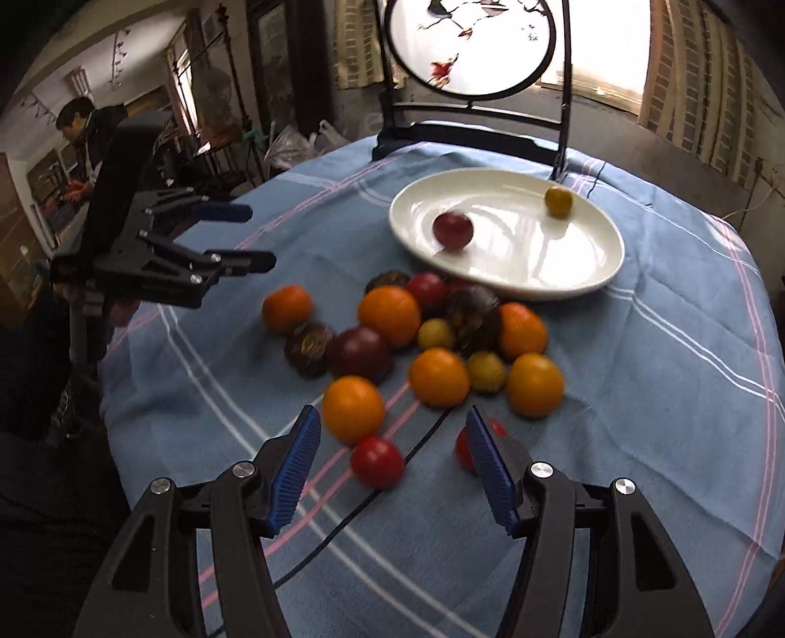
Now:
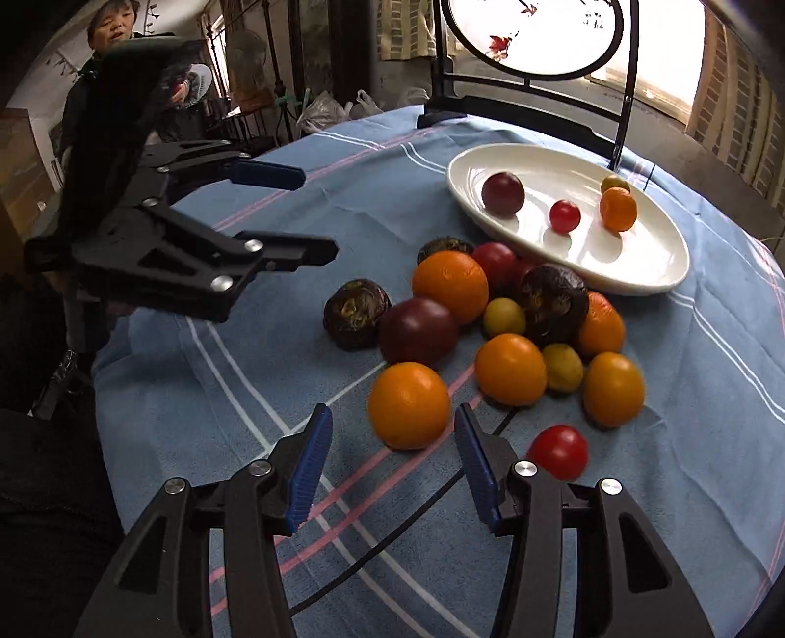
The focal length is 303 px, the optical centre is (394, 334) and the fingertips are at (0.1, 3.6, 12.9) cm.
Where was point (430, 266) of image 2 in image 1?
[367, 301]
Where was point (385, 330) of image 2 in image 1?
[332, 356]
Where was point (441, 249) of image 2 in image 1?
[381, 284]
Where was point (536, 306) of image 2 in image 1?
[458, 324]
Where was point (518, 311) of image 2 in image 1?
[447, 329]
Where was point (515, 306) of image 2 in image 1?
[444, 325]
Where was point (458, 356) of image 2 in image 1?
[399, 369]
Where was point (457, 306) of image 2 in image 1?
[390, 331]
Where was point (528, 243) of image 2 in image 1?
[453, 269]
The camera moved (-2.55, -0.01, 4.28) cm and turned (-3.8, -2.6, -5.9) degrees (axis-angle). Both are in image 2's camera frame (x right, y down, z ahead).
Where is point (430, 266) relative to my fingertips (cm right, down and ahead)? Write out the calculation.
Same point in image 1: (367, 301)
Lens distortion: small
Corrected for the turn = (367, 301) rotated by (3.8, 2.6, 5.9) degrees = (385, 279)
Shift in x = 385 − 430 = -45 px
Pixels from centre = 385 − 394 = -9 px
Depth = (focal length × move right − pixels from centre × move ahead) ÷ shift = (303 × (-2.55) − (-9) × 4.28) ÷ (-45) = (-772.65 − (-38.52)) ÷ (-45) = -734.13 ÷ (-45) = 16.3 cm
Right of the camera = (x − centre x) × depth ÷ focal length = (430 − 394) × 16.3 ÷ 303 = 1.9 cm
Down from the camera = (y − centre y) × depth ÷ focal length = (266 − 334) × 16.3 ÷ 303 = -3.7 cm
Offset = (right, down, depth) − fingertips = (1.9, -3.7, 16.3) − (0.1, 3.6, 12.9) = (1.8, -7.3, 3.4) cm
Is that point where the fingertips would close? no
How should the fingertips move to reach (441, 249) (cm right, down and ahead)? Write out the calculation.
Same point in image 1: (381, 284)
Lens distortion: small
Corrected for the turn = (381, 284) rotated by (3.8, 2.6, 5.9) degrees = (401, 263)
Shift in x = 401 − 441 = -40 px
Pixels from centre = 401 − 394 = 7 px
Depth = (focal length × move right − pixels from centre × move ahead) ÷ shift = (303 × (-2.55) − 7 × 4.28) ÷ (-40) = (-772.65 − 29.96) ÷ (-40) = -802.61 ÷ (-40) = 20.1 cm
Right of the camera ≈ 3.2 cm
Down from the camera ≈ -5.9 cm
Offset = (right, down, depth) − fingertips = (3.2, -5.9, 20.1) − (0.1, 3.6, 12.9) = (3.1, -9.5, 7.2) cm
Is that point where the fingertips would close? no
